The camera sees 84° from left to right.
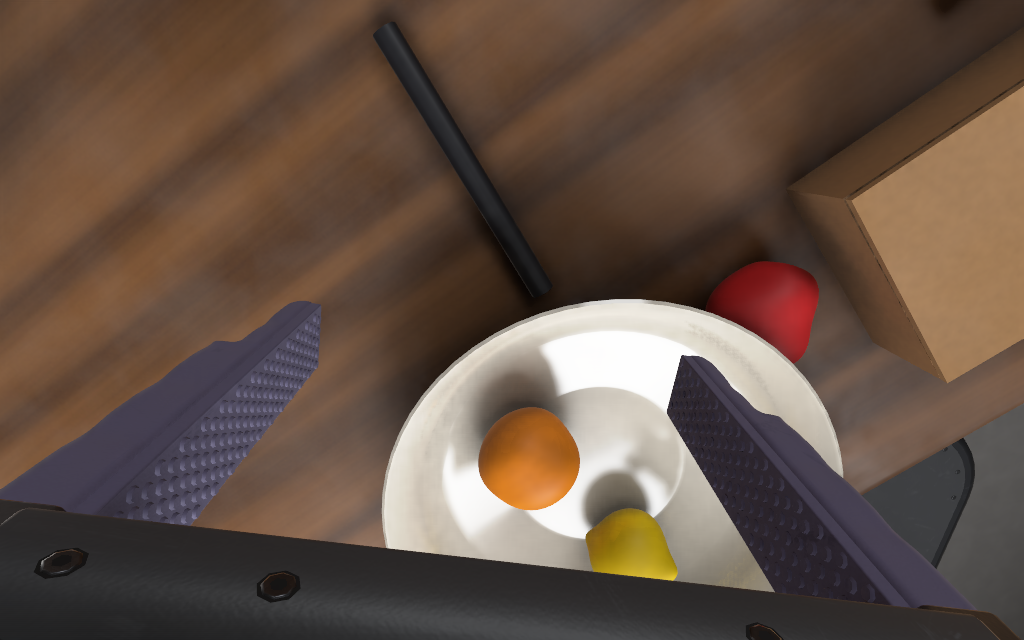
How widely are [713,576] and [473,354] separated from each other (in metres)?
0.20

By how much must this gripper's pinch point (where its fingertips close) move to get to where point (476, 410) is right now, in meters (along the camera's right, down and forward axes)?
(-0.014, 0.033, 0.092)

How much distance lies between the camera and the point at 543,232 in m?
0.29

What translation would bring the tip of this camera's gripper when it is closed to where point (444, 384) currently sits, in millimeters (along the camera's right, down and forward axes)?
(-26, 15, 51)

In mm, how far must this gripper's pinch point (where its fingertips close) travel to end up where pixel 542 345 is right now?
82

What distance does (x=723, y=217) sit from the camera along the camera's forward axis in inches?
11.29

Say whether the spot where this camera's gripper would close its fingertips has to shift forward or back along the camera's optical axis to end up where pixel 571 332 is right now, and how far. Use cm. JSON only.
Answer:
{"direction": "forward", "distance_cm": 7.6}

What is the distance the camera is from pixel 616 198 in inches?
11.15

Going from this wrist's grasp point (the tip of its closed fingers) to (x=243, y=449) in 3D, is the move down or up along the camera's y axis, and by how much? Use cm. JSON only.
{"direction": "down", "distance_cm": 1.8}

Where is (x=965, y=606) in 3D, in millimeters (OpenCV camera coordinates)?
(77, 49, 98)

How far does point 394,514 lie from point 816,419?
203 mm

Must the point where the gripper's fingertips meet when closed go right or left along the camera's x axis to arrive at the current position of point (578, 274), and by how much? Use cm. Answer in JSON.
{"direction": "right", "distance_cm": 3.8}

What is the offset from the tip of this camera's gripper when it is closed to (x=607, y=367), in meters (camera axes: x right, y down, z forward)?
(0.054, 0.010, 0.091)

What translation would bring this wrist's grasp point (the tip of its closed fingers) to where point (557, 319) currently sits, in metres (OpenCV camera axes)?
(0.025, -0.015, 0.051)

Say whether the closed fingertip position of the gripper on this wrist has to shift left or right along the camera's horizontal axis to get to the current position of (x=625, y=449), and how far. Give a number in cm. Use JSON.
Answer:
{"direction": "right", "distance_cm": 6.7}

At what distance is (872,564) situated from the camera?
0.348ft

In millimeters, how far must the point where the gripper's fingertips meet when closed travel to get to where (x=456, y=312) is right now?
97

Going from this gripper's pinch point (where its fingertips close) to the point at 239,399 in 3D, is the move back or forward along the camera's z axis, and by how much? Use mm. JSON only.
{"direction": "back", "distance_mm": 69}

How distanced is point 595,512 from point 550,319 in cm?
13.9

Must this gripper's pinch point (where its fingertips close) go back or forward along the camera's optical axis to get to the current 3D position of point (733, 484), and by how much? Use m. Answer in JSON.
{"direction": "back", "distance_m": 0.052}
